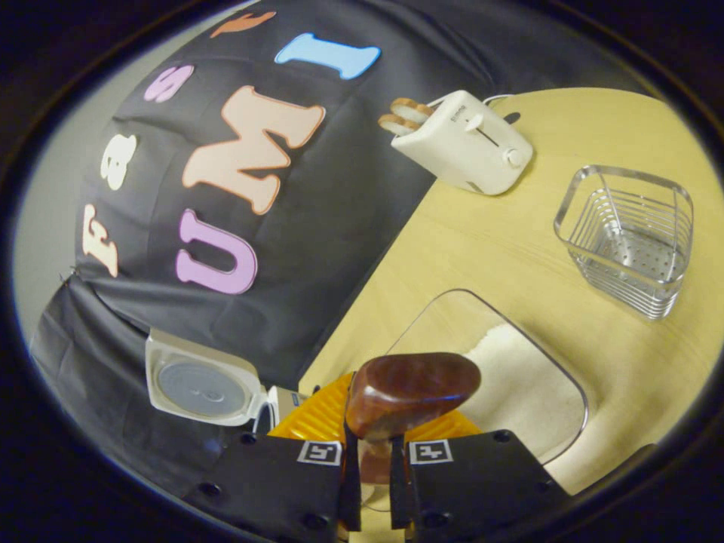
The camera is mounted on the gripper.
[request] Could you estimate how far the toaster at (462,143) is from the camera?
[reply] 0.261 meters
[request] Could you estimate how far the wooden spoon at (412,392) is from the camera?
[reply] 0.058 meters
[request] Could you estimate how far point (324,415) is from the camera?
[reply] 0.088 meters
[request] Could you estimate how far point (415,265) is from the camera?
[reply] 0.493 meters
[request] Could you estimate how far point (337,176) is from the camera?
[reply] 0.596 meters
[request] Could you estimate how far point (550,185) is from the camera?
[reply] 0.251 meters
